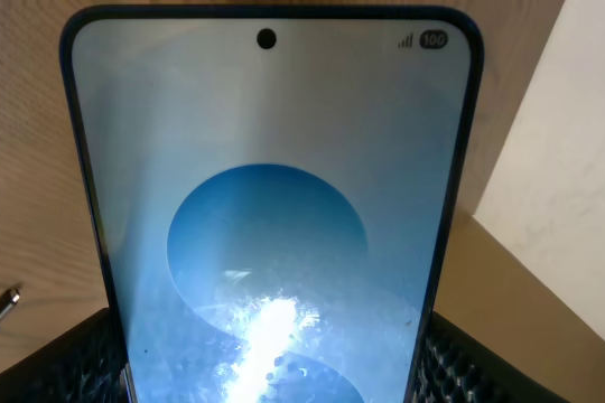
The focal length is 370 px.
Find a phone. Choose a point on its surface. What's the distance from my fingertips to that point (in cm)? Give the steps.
Where the fingertips would meet: at (269, 330), depth ~ 9.5 cm
Phone: at (271, 118), depth ~ 7.0 cm
Forward = object depth - fingertip depth = 7.0 - 9.5 = -2.5 cm
Right of the fingertips ~ 0.1 cm
Down from the fingertips ~ -5.0 cm
Straight-line distance = sqrt(forward**2 + right**2 + down**2) = sqrt((-2.5)**2 + 0.1**2 + (-5.0)**2) = 5.6 cm
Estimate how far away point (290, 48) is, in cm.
6.6
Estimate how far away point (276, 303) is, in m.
0.085
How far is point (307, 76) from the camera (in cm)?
6.8
